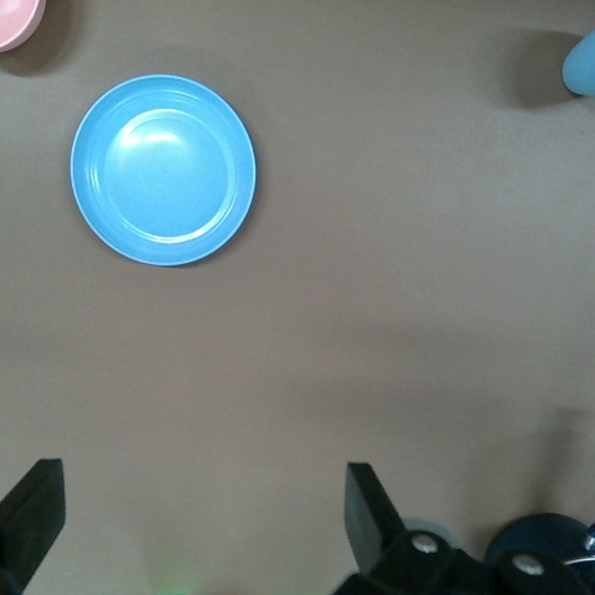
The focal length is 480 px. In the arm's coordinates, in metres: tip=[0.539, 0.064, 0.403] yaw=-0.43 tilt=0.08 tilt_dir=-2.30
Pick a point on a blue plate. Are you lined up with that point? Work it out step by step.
Blue plate: pixel (164, 170)
Going straight down, the gripper lands at: (236, 284)
Error right in the image ≈ -0.078 m
Error up in the image ≈ 0.130 m
Image right, in the arm's axes = (cos(yaw), sin(yaw)) = (cos(-0.43), sin(-0.43)) = (0.909, -0.417)
Image up, in the arm's axes = (-sin(yaw), cos(yaw)) = (0.417, 0.909)
Move = error right × image right + error up × image up = -0.078 × (0.909, -0.417) + 0.130 × (0.417, 0.909) = (-0.017, 0.151) m
Target = tip + move = (0.539, 0.064) + (-0.017, 0.151) = (0.522, 0.215) m
Length of the move = √((-0.017)² + 0.151²) = 0.152 m
Lined up (within 0.02 m)? 0.152 ≥ 0.02, so no
